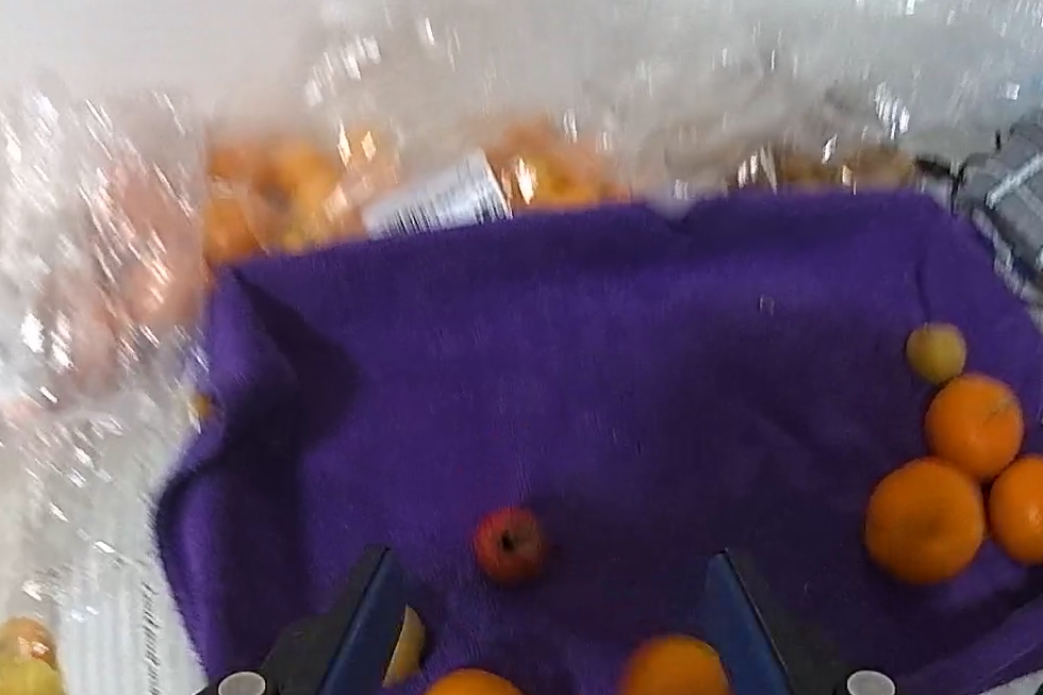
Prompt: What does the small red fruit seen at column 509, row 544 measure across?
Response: The real-world width of the small red fruit seen at column 509, row 544 is close to 2 centimetres.

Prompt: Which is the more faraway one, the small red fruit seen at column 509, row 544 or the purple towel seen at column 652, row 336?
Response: Out of the small red fruit seen at column 509, row 544 and the purple towel seen at column 652, row 336, the one further from the camera is the purple towel.

